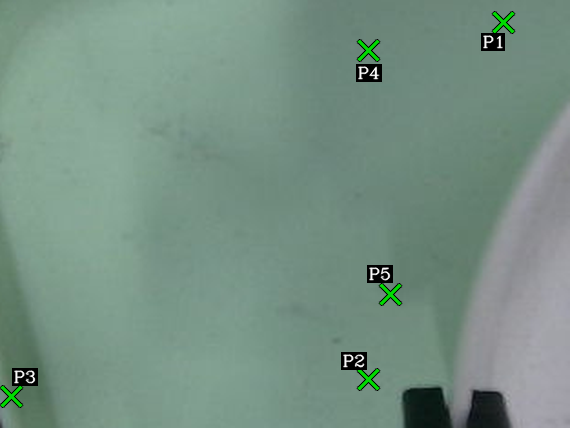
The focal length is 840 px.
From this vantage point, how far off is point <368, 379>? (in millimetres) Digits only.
195
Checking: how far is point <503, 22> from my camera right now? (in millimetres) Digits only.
185
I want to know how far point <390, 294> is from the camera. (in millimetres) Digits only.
193
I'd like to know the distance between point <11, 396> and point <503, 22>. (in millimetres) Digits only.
131
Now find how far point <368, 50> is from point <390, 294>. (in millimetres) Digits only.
56
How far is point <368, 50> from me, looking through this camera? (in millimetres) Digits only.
183
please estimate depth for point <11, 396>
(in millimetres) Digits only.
180
